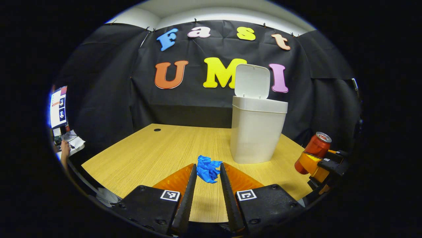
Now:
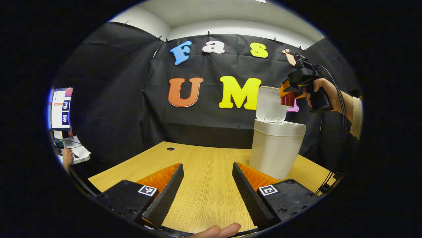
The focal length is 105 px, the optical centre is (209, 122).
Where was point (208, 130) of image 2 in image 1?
[193, 110]
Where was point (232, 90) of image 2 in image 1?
[217, 70]
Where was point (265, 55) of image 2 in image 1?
[253, 37]
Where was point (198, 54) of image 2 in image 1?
[183, 39]
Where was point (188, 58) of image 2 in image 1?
[174, 44]
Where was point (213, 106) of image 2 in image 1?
[197, 86]
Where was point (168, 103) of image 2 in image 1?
[154, 87]
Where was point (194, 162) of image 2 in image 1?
[176, 141]
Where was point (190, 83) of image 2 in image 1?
[176, 66]
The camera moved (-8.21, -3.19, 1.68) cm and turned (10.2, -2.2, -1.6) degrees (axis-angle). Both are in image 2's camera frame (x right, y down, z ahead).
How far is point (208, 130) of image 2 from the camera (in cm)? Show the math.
Same point in image 1: (193, 110)
Lens distortion: small
With the camera's turn undone = (193, 110) rotated by (-10.2, 2.2, 1.6) degrees = (197, 128)
Shift in x = 197 − 208 = -11 px
Pixels from centre = 197 − 209 = -12 px
Depth = (focal length × move right − pixels from centre × move ahead) / shift = (105 × (-8.21) − (-12) × 1.68) / (-11) = (-862.05 − (-20.16)) / (-11) = -841.89 / (-11) = 76.5 cm
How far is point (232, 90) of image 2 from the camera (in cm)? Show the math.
Same point in image 1: (217, 70)
Lens distortion: too large to triangulate
Depth ≈ 77.4 cm
